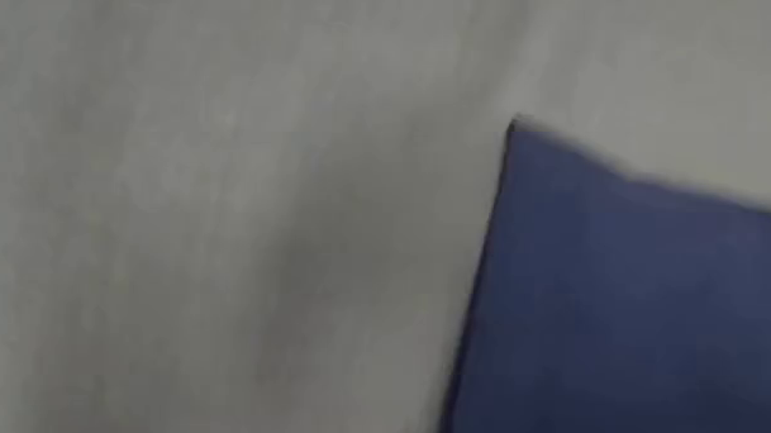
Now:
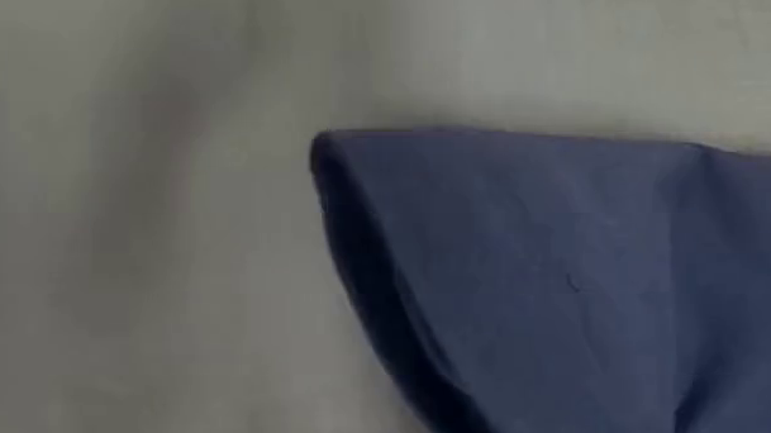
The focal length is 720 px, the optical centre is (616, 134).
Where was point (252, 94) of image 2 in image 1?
[456, 121]
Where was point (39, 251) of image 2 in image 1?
[303, 179]
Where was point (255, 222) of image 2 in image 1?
[447, 190]
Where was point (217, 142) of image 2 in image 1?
[431, 143]
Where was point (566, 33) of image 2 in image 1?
[655, 122]
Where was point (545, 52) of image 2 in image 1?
[640, 130]
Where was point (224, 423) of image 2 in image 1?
[404, 299]
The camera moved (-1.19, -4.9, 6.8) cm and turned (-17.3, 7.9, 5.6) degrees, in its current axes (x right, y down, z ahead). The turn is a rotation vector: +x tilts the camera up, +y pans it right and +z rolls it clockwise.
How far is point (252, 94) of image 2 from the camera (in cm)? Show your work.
Same point in image 1: (456, 121)
Lens distortion: too large to triangulate
Depth by eye ~ 11.4 cm
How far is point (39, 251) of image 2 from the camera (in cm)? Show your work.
Same point in image 1: (303, 179)
Lens distortion: too large to triangulate
Depth by eye ~ 9.2 cm
